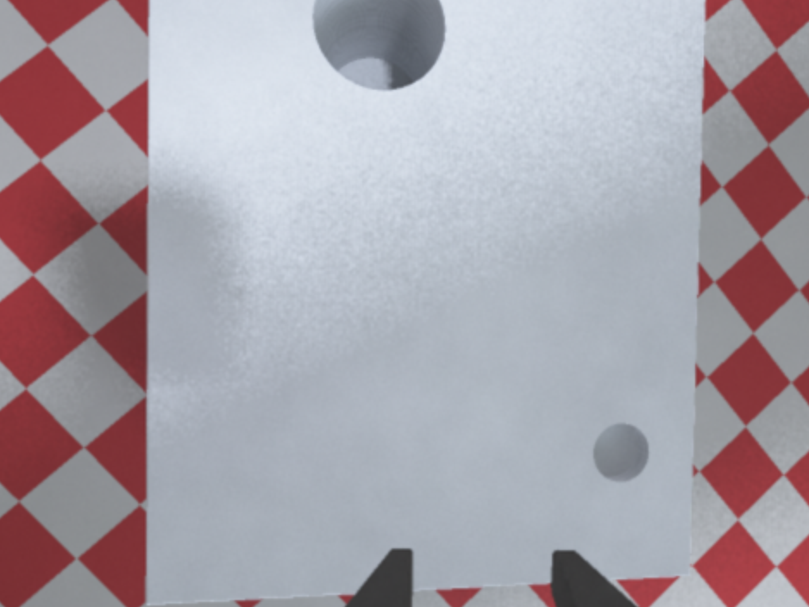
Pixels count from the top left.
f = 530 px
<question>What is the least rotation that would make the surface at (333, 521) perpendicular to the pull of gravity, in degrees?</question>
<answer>0</answer>
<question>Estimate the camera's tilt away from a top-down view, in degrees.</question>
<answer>6</answer>
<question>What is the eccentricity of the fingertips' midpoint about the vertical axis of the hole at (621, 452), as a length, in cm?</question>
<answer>4.9</answer>
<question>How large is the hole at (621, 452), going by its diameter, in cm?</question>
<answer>1.6</answer>
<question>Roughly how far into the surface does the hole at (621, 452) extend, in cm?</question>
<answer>0.5</answer>
